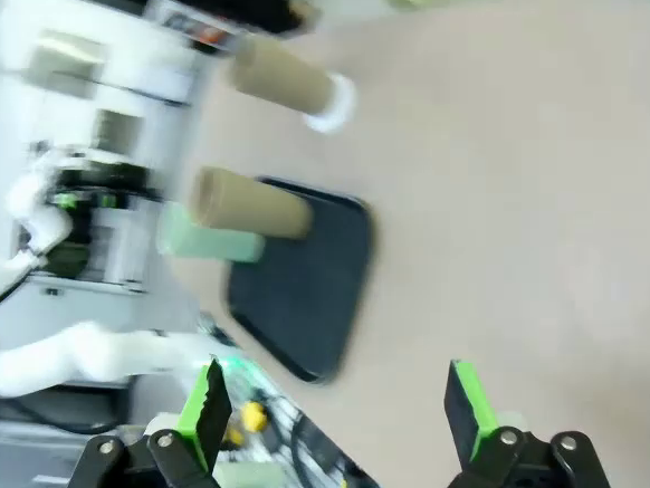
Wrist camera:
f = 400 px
Check the photo: how much farther is the surface at 429,55 than the surface at 475,305? Answer in inches.
Answer:
3.3 in
Check the photo: how much farther is the surface at 101,259 than the surface at 508,307? Answer in inches.
Answer:
136.8 in
Check the photo: how much farther is the surface at 127,244 than the surface at 594,10? Answer in inches.
Answer:
144.8 in
At what distance from the camera does the surface at 503,206 appear? Answer in inches.
Answer:
14.9 in
Now find how far the surface at 429,55 is from the surface at 101,259. Answer in inches.
Answer:
165.8 in
The surface at 594,10 to the surface at 475,305, how far? Answer in inches.
Answer:
13.6 in
